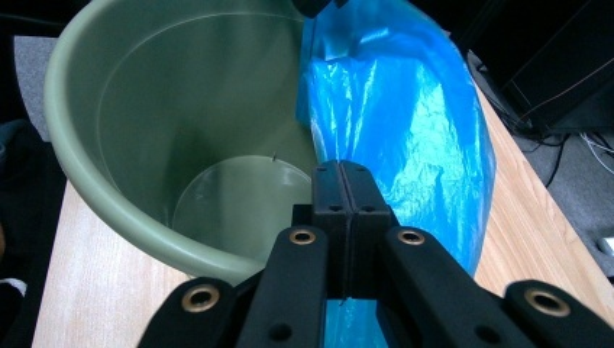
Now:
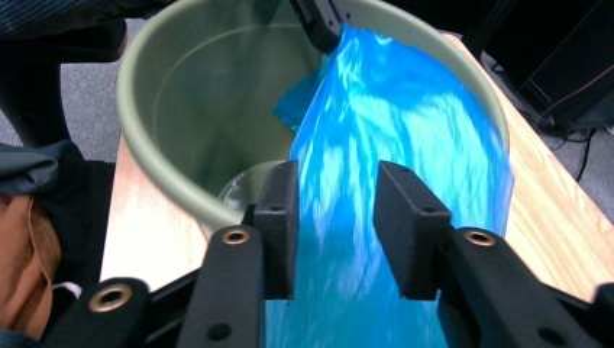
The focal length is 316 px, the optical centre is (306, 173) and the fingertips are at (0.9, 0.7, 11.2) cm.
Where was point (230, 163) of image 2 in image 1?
[196, 158]
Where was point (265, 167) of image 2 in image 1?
[235, 163]
